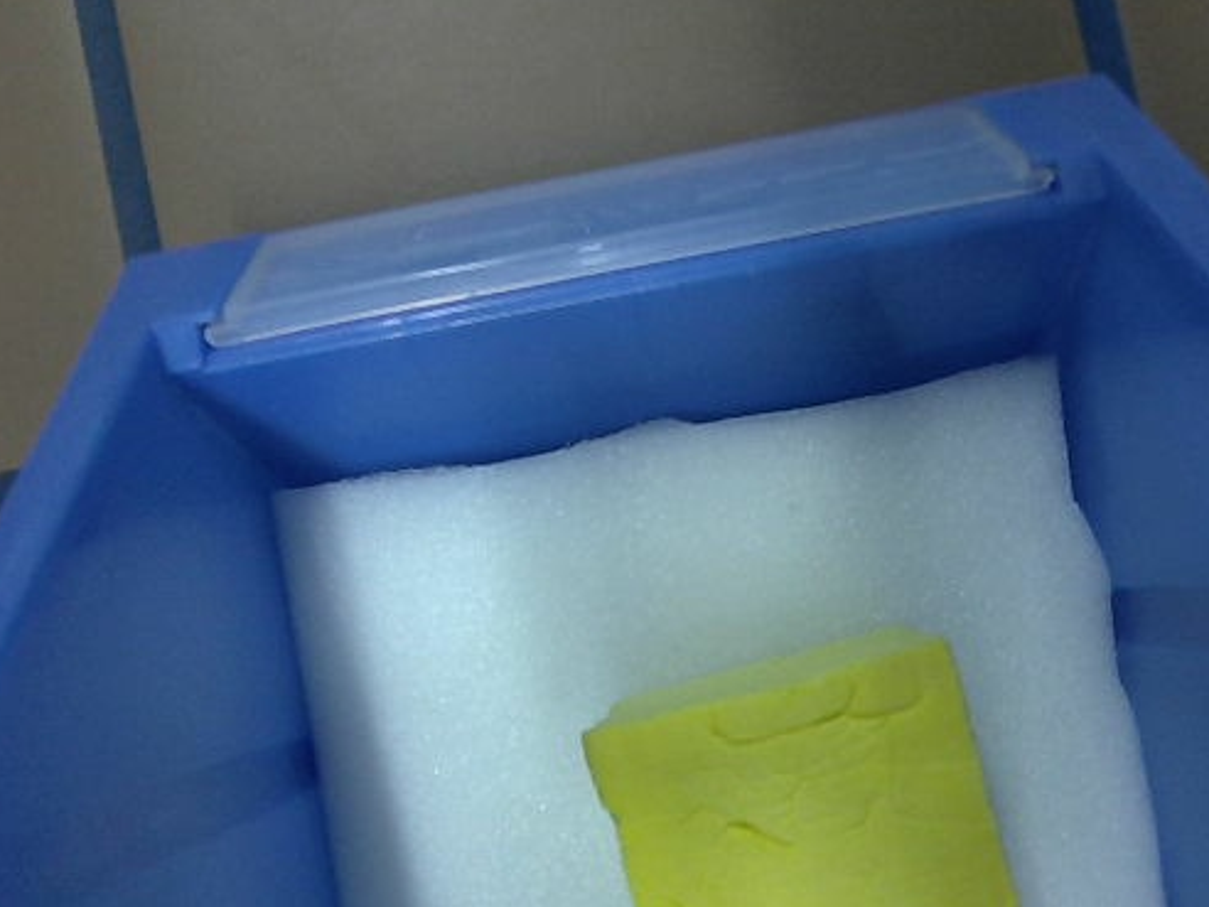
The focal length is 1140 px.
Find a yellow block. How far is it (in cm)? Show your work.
Position in the image: (819, 886)
Endpoints: (634, 904), (992, 805)
Apparent span = √((992 − 634)² + (904 − 805)²) = 371 px
Actual span ≈ 5.9 cm
Depth = focal length × actual span ÷ apparent span = 1140 × 5.9 ÷ 371 = 18.1 cm
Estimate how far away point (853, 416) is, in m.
0.242
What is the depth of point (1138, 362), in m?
0.205
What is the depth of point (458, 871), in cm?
24.2
